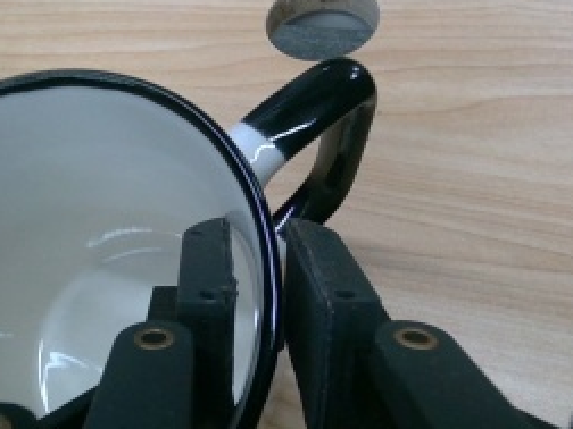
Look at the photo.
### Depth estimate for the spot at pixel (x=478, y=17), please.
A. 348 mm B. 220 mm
B

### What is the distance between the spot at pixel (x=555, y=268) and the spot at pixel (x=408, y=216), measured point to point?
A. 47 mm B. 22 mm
A

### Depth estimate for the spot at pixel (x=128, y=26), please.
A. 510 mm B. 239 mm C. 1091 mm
B

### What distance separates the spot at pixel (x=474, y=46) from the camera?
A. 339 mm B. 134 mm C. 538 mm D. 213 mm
D

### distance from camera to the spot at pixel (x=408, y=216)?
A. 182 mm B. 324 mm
A

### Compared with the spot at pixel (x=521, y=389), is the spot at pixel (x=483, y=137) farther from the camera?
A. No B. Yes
B

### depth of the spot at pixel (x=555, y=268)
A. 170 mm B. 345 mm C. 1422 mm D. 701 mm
A

